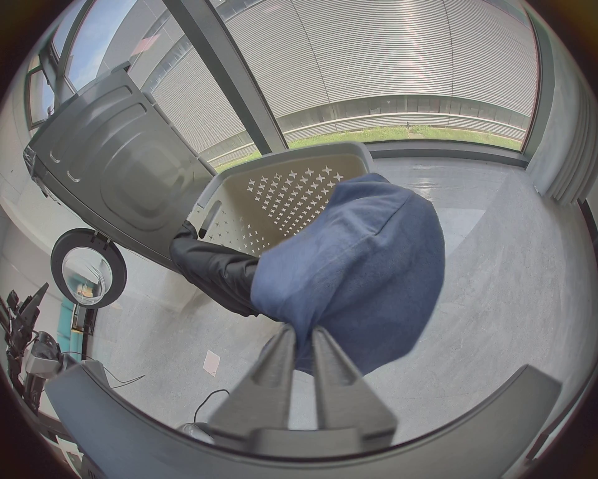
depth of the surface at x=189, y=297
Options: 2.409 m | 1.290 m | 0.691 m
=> 0.691 m
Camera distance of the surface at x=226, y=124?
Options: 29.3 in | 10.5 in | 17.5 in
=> 29.3 in
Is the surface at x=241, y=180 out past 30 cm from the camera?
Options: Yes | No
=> Yes
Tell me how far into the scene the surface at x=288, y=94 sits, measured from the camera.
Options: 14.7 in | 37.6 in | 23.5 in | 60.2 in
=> 23.5 in
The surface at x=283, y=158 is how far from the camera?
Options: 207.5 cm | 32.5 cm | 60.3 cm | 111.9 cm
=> 32.5 cm
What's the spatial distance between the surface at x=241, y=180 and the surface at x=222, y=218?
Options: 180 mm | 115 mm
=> 115 mm
